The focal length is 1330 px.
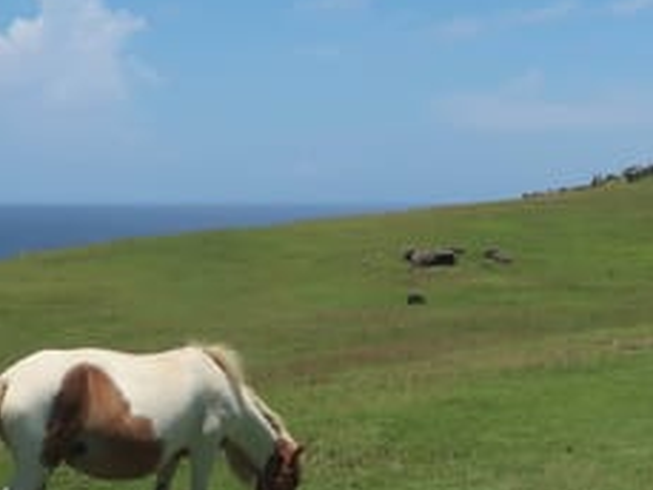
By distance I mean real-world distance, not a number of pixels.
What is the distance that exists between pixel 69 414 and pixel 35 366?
0.64m

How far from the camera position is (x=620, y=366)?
27966mm

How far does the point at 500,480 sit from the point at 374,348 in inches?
609

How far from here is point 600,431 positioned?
72.3ft

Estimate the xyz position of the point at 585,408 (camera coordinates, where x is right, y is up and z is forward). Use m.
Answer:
(4.68, -2.96, 23.86)

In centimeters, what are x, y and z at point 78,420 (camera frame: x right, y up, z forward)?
(-253, -179, 1383)

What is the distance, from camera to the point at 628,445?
2062 cm

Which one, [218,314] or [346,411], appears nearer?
[346,411]

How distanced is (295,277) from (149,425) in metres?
35.5

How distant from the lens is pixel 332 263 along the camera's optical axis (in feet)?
172

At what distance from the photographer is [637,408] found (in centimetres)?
2377

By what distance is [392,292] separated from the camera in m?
45.3

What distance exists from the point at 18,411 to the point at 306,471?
25.5 ft

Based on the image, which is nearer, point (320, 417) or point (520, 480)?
point (520, 480)

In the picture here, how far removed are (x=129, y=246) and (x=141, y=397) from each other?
45.1 metres

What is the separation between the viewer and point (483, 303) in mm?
42661

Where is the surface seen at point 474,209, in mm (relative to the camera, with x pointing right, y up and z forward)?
(8247, 1972, 73516)

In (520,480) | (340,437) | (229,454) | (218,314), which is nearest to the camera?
(229,454)

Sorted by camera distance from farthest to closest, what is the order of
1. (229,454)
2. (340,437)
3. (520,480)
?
(340,437)
(520,480)
(229,454)

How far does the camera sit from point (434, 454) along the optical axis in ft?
70.4

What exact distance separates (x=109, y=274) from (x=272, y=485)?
121 ft

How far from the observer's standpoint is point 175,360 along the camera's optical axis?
1498 centimetres

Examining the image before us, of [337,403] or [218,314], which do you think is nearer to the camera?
[337,403]
